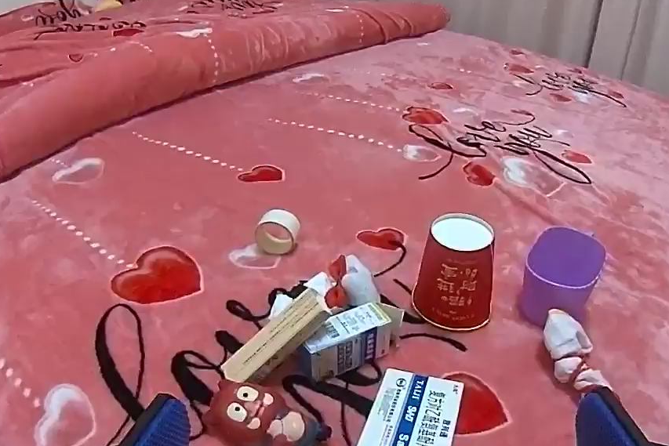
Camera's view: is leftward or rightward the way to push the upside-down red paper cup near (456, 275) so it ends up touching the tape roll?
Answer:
leftward
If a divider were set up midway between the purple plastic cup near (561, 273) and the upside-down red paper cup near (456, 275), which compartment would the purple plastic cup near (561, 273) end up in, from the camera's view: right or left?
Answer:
right
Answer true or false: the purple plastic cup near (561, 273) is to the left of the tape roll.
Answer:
false
